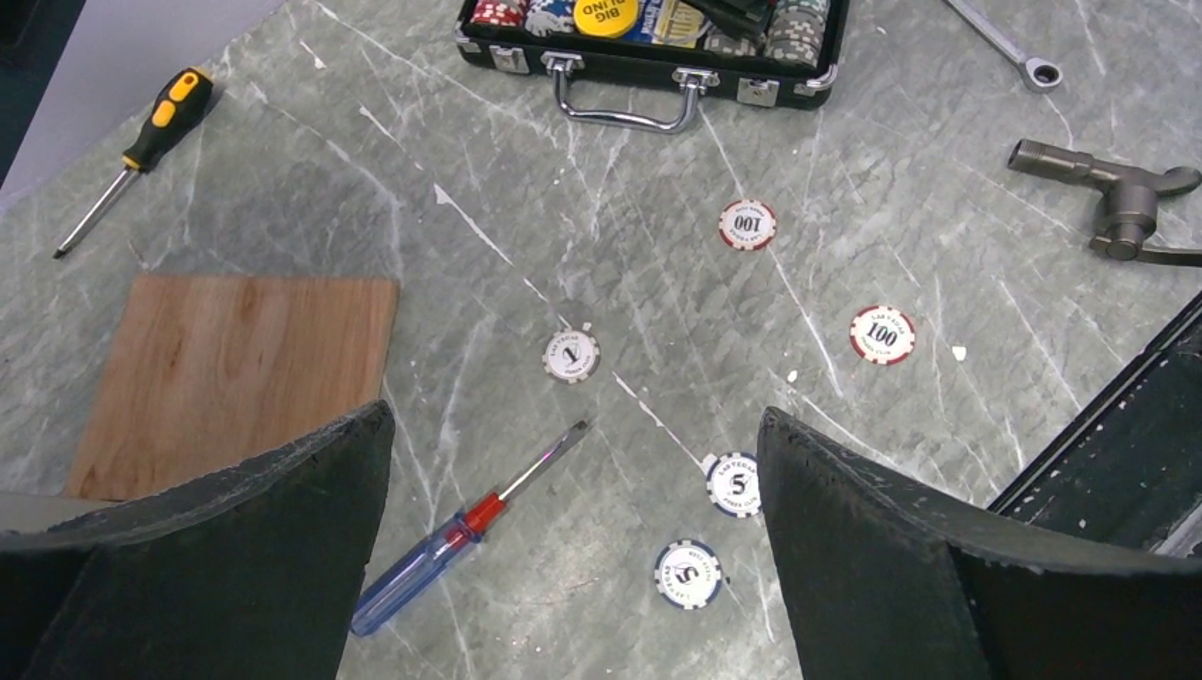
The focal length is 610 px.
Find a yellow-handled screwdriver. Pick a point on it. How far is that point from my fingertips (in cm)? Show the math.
Where the fingertips would meet: pixel (574, 415), depth ≈ 14.9 cm
Yellow-handled screwdriver: pixel (182, 102), depth ≈ 52.0 cm
Ahead = object depth - fingertip depth = 52.0 - 14.9 = 37.1 cm
Right of the fingertips ≈ -35.3 cm
Down from the fingertips ≈ -22.5 cm
Distance = √(ahead² + right² + down²) = √(37.1² + (-35.3)² + (-22.5)²) = 55.9 cm
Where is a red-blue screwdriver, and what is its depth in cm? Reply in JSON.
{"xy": [423, 563], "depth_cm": 38.1}
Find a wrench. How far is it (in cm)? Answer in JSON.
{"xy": [1041, 71], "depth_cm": 44.1}
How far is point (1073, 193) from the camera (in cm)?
41.3
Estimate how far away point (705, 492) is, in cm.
38.6
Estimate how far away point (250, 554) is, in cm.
8.7
